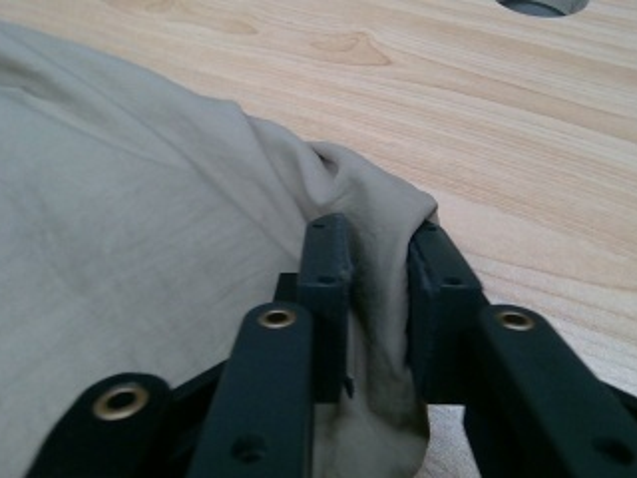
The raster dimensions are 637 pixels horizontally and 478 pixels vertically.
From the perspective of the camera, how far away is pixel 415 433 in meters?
0.087

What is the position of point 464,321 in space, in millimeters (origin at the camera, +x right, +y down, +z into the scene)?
(26, 14, 75)

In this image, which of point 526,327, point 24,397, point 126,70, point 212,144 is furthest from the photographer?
point 126,70

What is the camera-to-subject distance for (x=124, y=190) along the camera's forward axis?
5.93 inches

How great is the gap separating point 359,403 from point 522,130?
0.125m

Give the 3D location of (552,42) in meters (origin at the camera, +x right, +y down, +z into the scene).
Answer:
(0.107, -0.089, 0.191)

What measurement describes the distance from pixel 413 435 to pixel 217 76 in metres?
0.162

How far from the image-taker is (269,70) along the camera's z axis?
0.621ft

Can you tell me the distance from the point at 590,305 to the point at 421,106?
9.6cm

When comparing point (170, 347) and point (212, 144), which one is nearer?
point (170, 347)

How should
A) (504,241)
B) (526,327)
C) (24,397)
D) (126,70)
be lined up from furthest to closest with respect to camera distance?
(126,70) → (504,241) → (24,397) → (526,327)

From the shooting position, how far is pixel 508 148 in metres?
0.156

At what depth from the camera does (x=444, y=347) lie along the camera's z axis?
3.00 inches

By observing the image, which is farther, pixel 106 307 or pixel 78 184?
pixel 78 184

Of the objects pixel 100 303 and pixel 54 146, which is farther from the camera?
pixel 54 146

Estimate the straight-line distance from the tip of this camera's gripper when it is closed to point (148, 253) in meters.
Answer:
0.067

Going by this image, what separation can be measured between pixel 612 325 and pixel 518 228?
0.038m

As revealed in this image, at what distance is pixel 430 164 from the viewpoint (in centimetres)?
15.4

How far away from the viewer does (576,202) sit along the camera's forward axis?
14.1cm

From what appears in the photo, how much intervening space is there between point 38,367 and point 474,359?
9.8 centimetres

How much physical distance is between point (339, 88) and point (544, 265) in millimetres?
106

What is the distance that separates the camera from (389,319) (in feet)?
0.303

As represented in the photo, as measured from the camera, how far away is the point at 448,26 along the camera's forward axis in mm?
202

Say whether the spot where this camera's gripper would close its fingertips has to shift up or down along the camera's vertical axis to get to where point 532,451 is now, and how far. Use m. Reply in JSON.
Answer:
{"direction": "down", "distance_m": 0.019}

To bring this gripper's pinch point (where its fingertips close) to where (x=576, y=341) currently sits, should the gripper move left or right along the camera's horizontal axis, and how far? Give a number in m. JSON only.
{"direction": "right", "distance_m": 0.057}

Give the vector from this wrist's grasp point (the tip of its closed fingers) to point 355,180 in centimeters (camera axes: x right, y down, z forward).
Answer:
(-0.3, -2.3, 0.8)

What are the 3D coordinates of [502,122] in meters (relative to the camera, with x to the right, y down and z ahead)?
(0.071, -0.045, 0.164)
